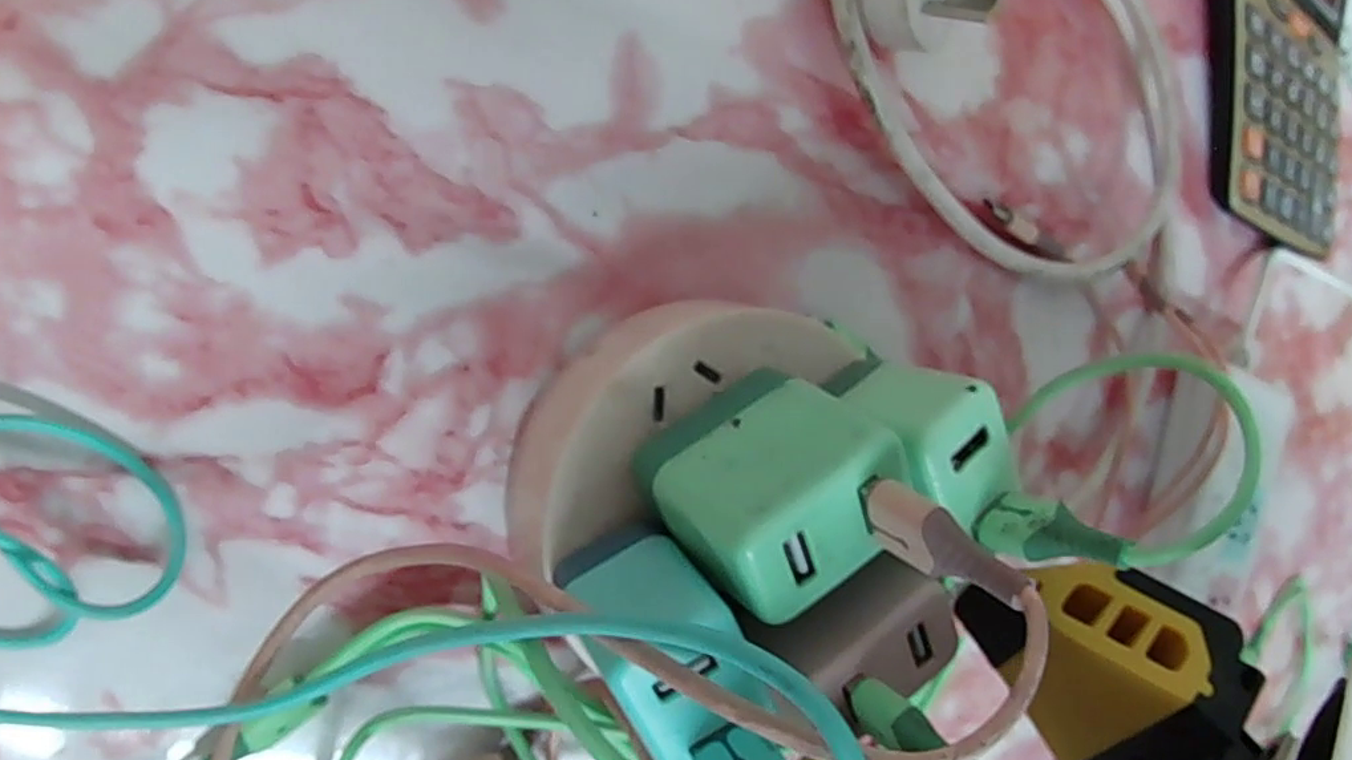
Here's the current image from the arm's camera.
(1) Which of the white plug at (911, 0) or the teal plug at (759, 477) survives longer if the picture is cropped downward from its top?
Solution: the teal plug
(2) Turn this picture through a half turn: is the white plug at (911, 0) then on the left or right of it?
Solution: left
